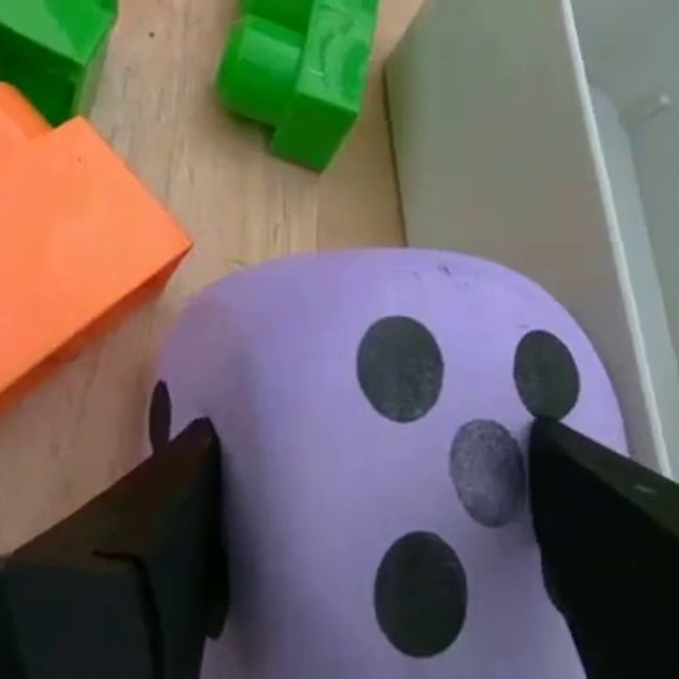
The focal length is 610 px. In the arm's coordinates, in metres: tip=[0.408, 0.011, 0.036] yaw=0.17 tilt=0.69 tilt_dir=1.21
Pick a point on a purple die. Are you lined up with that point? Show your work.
Purple die: at (393, 434)
Going straight down, the gripper lands at: (377, 446)
Error right in the image ≈ -0.006 m (as if seen from straight overhead; perspective puts the point's pixel right of the landing spot)
Error up in the image ≈ 0.001 m
Image right, in the arm's axes = (cos(yaw), sin(yaw)) = (cos(0.17), sin(0.17)) = (0.986, 0.169)
Image up, in the arm's axes = (-sin(yaw), cos(yaw)) = (-0.169, 0.986)
Move = error right × image right + error up × image up = -0.006 × (0.986, 0.169) + 0.001 × (-0.169, 0.986) = (-0.006, 0.000) m
Goal = tip + move = (0.408, 0.011) + (-0.006, 0.000) = (0.402, 0.011) m
Length of the move = √((-0.006)² + 0.000²) = 0.006 m
Lined up (within 0.02 m)? 0.006 < 0.02, so yes
